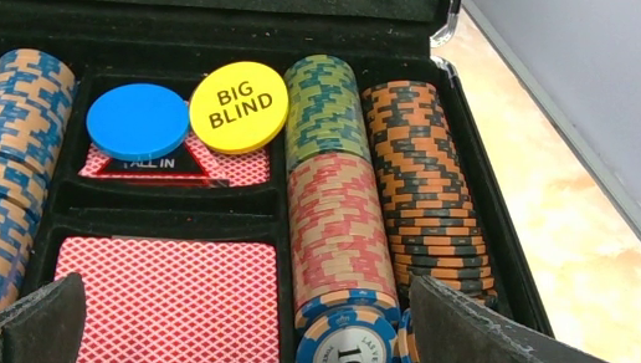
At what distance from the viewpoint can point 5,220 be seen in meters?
0.190

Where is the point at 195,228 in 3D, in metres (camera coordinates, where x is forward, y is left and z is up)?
(0.239, 0.057, -0.021)

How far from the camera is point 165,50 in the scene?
0.924ft

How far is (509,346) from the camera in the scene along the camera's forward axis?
0.097m

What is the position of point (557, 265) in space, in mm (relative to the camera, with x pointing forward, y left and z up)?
(277, -116, -42)

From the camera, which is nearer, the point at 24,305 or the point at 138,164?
the point at 24,305

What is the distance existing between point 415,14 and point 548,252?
14.9 centimetres

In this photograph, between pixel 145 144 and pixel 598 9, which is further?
pixel 598 9

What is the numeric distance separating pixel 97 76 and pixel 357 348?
193 millimetres

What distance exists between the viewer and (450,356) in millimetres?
122

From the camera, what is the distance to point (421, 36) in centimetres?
31.4

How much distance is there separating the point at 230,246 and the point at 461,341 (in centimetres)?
12.7

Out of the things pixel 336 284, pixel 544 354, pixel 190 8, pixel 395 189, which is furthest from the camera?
pixel 190 8

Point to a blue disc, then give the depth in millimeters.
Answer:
(136, 121), 258 millimeters

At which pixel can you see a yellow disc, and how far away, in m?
(240,106), 0.264 m

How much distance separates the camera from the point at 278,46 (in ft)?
0.959

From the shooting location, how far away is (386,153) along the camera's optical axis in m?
0.259

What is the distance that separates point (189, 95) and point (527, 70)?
29.7 cm

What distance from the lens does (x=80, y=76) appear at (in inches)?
10.74
